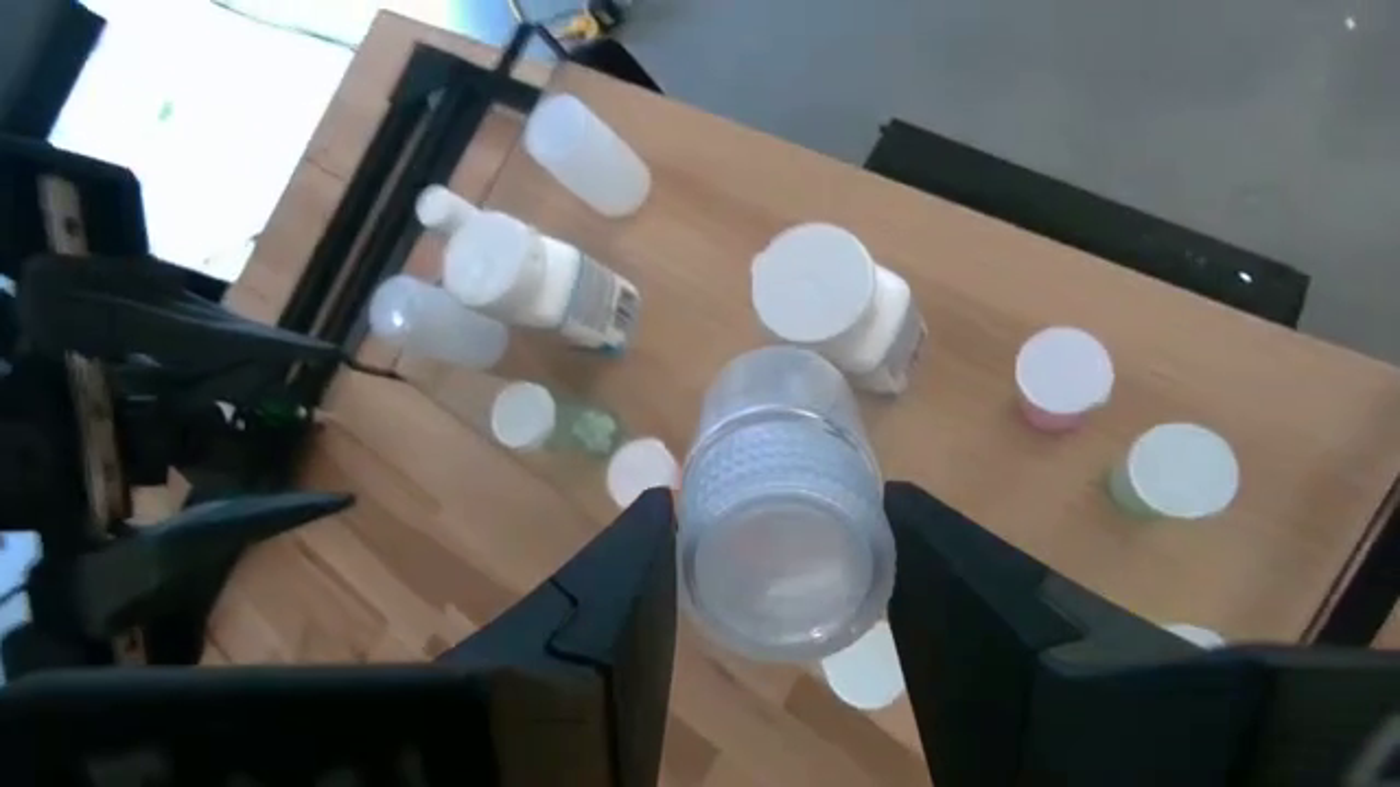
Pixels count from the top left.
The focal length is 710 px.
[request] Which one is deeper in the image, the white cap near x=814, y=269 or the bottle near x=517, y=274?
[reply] The bottle
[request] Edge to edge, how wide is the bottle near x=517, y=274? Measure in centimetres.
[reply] 3.7 centimeters
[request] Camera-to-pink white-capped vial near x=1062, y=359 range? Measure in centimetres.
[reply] 21.0 centimeters
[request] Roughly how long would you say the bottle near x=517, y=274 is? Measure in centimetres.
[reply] 8.8 centimeters
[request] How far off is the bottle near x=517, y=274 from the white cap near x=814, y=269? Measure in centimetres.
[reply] 11.7 centimeters
